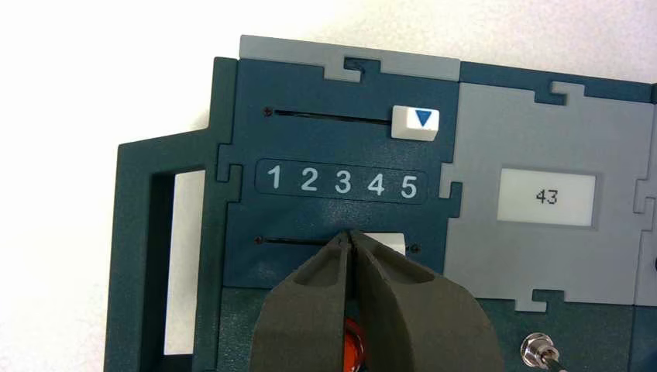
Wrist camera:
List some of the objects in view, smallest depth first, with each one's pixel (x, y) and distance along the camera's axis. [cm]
- metal probe connector: [538, 350]; 15.5 cm
- small display screen: [524, 196]; 15.8 cm
- blue gray task board: [534, 193]; 15.8 cm

